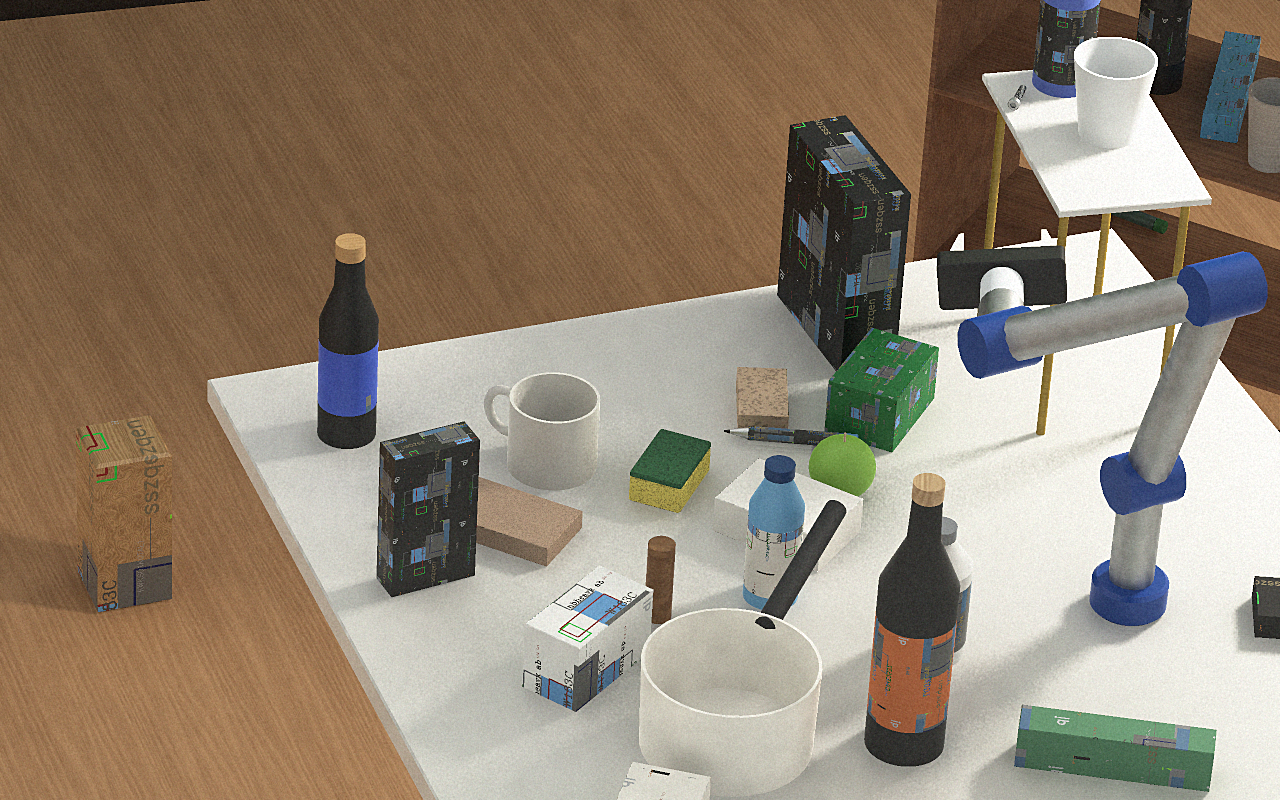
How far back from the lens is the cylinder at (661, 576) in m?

5.11

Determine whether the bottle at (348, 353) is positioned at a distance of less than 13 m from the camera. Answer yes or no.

Yes

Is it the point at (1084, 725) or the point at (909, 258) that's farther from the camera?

point at (909, 258)

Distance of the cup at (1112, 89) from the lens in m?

5.32

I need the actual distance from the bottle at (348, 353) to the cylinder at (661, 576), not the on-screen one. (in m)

0.43

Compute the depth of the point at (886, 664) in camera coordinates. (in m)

4.92

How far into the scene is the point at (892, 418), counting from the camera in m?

5.39

